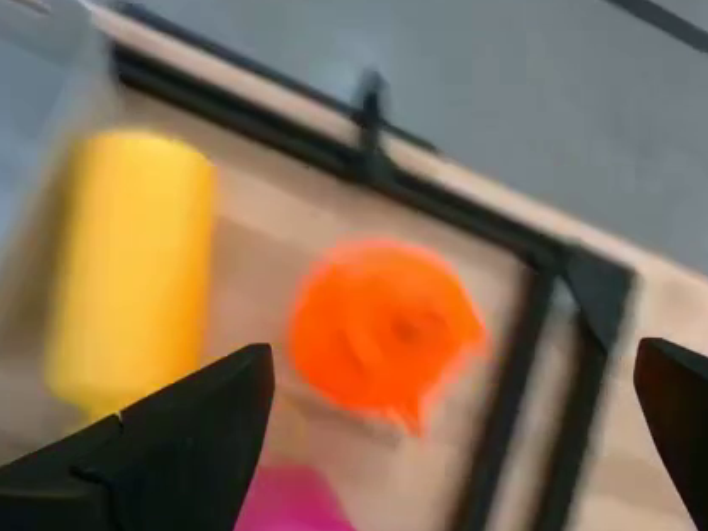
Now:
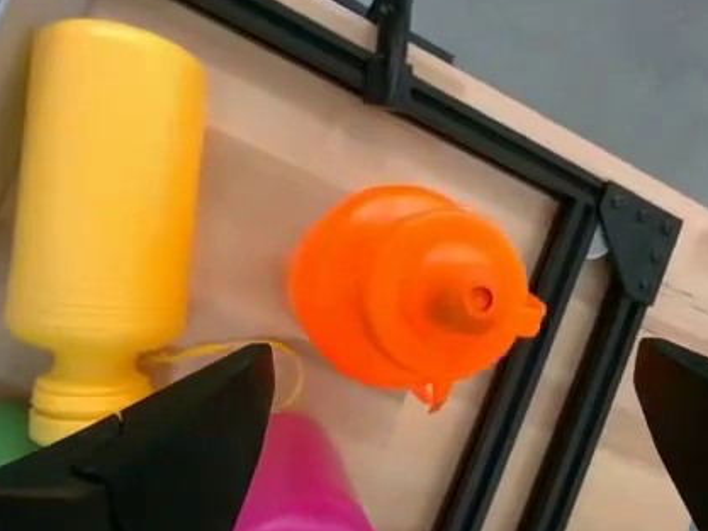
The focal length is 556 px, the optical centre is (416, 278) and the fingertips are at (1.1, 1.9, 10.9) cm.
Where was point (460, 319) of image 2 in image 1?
[421, 339]
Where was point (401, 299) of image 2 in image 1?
[376, 328]
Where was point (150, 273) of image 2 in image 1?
[170, 335]
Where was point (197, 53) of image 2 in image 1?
[207, 154]
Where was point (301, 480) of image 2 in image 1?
[304, 512]
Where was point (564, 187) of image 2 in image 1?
[530, 247]
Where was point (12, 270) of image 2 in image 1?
[51, 339]
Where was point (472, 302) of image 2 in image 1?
[430, 325]
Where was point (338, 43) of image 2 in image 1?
[324, 138]
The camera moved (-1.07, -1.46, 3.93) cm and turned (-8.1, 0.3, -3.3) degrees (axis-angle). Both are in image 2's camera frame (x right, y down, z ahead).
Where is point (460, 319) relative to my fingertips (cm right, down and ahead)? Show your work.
Same point in image 1: (421, 339)
Lens distortion: small
Corrected for the turn = (421, 339) rotated by (8.1, -0.3, 3.3) degrees = (417, 260)
Disparity in y = 260 - 319 = -59 px
Pixels from centre = 260 - 278 = -18 px
Depth = (focal length * move down - pixels from centre * move ahead) / disparity = (556 * (-1.46) - (-18) * 3.93) / (-59) = (-811.76 - (-70.74)) / (-59) = -741.02 / (-59) = 12.6 cm
Right of the camera = (x - centre x) * depth / focal length = (460 - 416) * 12.6 / 556 = 1.0 cm
Down from the camera = (y - centre y) * depth / focal length = (319 - 278) * 12.6 / 556 = 0.9 cm
From the fingertips = (right, down, depth) - fingertips = (1.0, 0.9, 12.6) - (1.1, 1.9, 10.9) = (-0.1, -1.0, 1.7) cm
Is that point where the fingertips would close? no
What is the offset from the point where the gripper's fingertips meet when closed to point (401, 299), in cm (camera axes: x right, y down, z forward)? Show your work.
Same point in image 1: (376, 328)
Lens distortion: small
Corrected for the turn = (376, 328) rotated by (8.1, -0.3, 3.3) degrees = (373, 247)
Disparity in y = 247 - 299 = -52 px
Pixels from centre = 247 - 278 = -31 px
Depth = (focal length * move down - pixels from centre * move ahead) / disparity = (556 * (-1.46) - (-31) * 3.93) / (-52) = (-811.76 - (-121.83)) / (-52) = -689.93 / (-52) = 13.3 cm
Right of the camera = (x - centre x) * depth / focal length = (401 - 416) * 13.3 / 556 = -0.4 cm
Down from the camera = (y - centre y) * depth / focal length = (299 - 278) * 13.3 / 556 = 0.5 cm
From the fingertips = (right, down, depth) - fingertips = (-0.4, 0.5, 13.3) - (1.1, 1.9, 10.9) = (-1.5, -1.4, 2.4) cm
Is that point where the fingertips would close? no
